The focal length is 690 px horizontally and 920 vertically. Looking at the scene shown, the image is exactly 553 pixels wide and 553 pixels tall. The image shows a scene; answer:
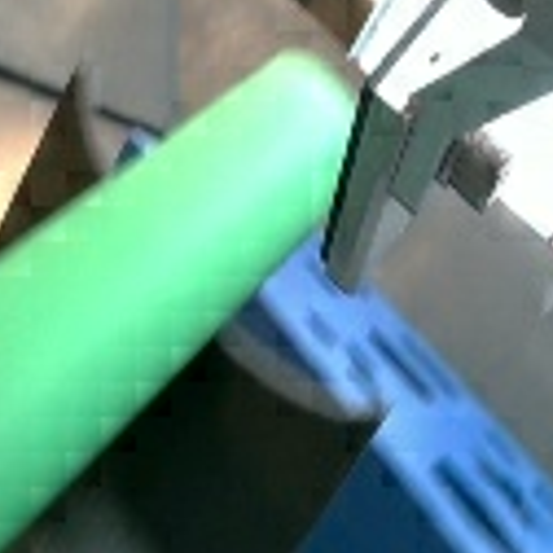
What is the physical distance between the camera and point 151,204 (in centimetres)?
16.8

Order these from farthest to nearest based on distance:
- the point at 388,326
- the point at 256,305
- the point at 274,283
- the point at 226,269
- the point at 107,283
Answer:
the point at 388,326
the point at 274,283
the point at 256,305
the point at 226,269
the point at 107,283

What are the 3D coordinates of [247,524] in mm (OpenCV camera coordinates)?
(-8, 50, 190)

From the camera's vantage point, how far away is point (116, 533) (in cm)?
19.2

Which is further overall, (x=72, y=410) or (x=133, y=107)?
(x=133, y=107)

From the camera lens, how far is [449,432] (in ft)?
1.158

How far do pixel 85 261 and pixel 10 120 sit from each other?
25.4 cm

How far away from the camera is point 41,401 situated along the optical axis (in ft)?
0.448

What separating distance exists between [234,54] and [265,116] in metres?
0.465

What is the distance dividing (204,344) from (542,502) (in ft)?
0.852

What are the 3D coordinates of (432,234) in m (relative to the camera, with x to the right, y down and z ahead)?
(0.129, -0.028, 0.608)

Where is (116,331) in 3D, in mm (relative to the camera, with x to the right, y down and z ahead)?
(-36, 9, 151)

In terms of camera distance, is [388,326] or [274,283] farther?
[388,326]

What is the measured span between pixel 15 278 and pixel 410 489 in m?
0.157

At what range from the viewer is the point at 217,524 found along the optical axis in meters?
0.193

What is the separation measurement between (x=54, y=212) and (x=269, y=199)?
7.1cm

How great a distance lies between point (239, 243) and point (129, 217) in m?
0.030

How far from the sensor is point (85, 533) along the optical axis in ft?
0.598

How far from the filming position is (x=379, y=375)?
1.097ft

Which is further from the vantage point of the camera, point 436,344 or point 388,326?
point 436,344

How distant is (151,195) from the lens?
17.0 cm

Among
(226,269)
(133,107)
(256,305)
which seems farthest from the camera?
(133,107)

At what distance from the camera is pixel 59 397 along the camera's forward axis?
0.456 ft
